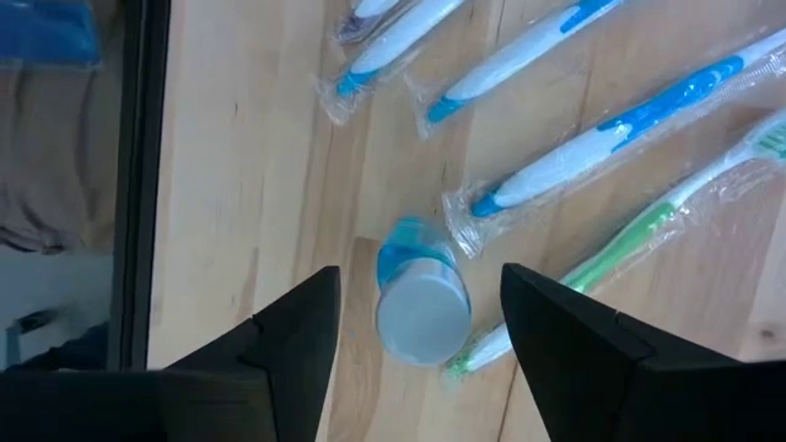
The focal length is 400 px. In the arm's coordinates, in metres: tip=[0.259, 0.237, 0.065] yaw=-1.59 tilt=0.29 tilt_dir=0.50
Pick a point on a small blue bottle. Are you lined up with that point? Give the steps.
Small blue bottle: pixel (424, 308)
Spot straight below the gripper: (429, 285)
Error right in the picture ~ -0.001 m
Error up in the picture ~ -0.002 m
Picture right, in the arm's axes = (cos(yaw), sin(yaw)) = (cos(-1.59), sin(-1.59)) = (-0.019, -1.000)
Picture up, in the arm's axes = (-sin(yaw), cos(yaw)) = (1.000, -0.019)
Move = error right * picture right + error up * picture up = -0.001 * (-0.019, -1.000) + (-0.002) * (1.000, -0.019) = (-0.002, 0.001) m
New position = tip + move = (0.259, 0.237) + (-0.002, 0.001) = (0.257, 0.238) m
Distance to move = sqrt((-0.002)**2 + 0.001**2) = 0.002 m
Lined up (within 0.02 m)? 0.002 < 0.02, so yes
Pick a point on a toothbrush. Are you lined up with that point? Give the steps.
Toothbrush: pixel (602, 141)
Spot straight below the gripper: (429, 285)
Error right in the picture ~ 0.066 m
Error up in the picture ~ 0.044 m
Picture right, in the arm's axes = (cos(yaw), sin(yaw)) = (cos(-1.59), sin(-1.59)) = (-0.019, -1.000)
Picture up, in the arm's axes = (-sin(yaw), cos(yaw)) = (1.000, -0.019)
Move = error right * picture right + error up * picture up = 0.066 * (-0.019, -1.000) + 0.044 * (1.000, -0.019) = (0.043, -0.067) m
New position = tip + move = (0.259, 0.237) + (0.043, -0.067) = (0.302, 0.170) m
Distance to move = sqrt(0.043**2 + (-0.067)**2) = 0.080 m
Lined up (within 0.02 m)? 0.080 >= 0.02, so no
